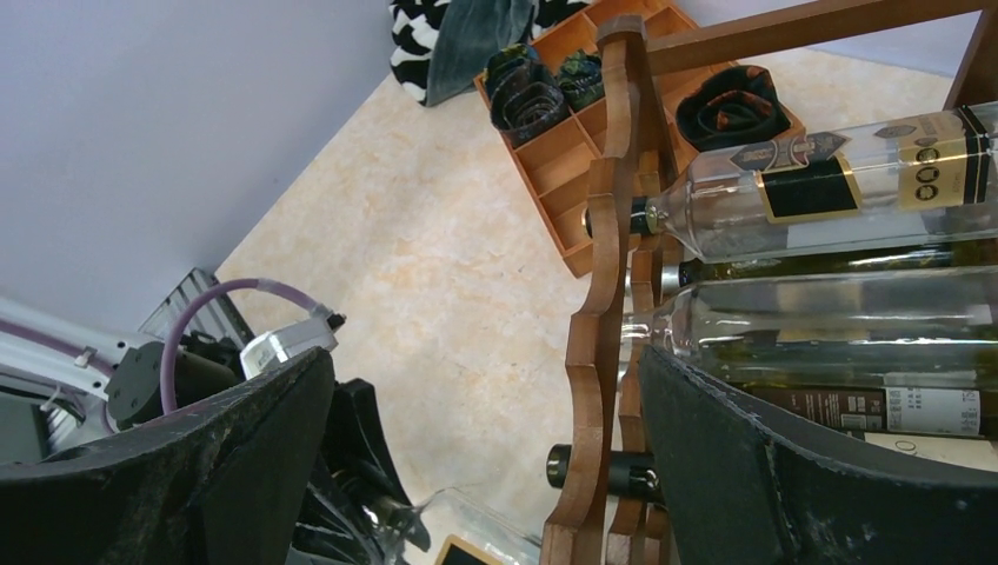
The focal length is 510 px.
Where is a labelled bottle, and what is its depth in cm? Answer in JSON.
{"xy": [878, 185], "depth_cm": 28.6}
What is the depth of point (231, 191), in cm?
88.8
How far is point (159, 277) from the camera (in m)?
0.877
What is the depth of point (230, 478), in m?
0.090
